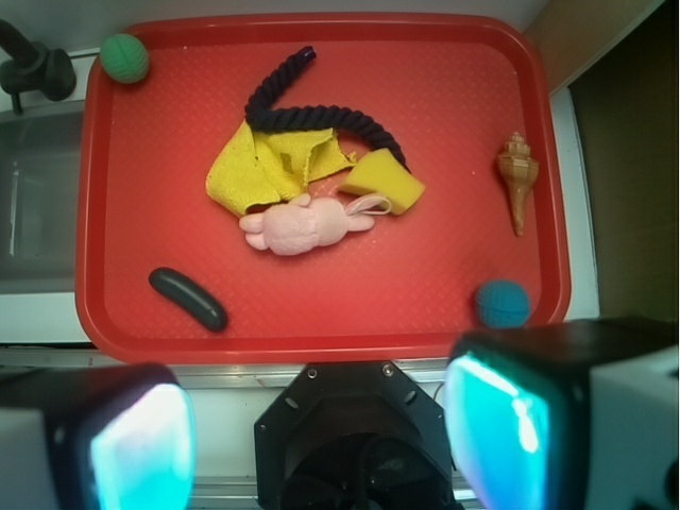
Operator: Edge to edge, how wide is the green ball seen at [124, 57]? Reply in plain English.
Robot: To grasp the green ball seen at [124, 57], the gripper must open about 0.041 m.
Operator: distance from camera to the seashell seen at [519, 174]? Reply in plain English.
Robot: The seashell seen at [519, 174] sits 0.279 m from the camera.
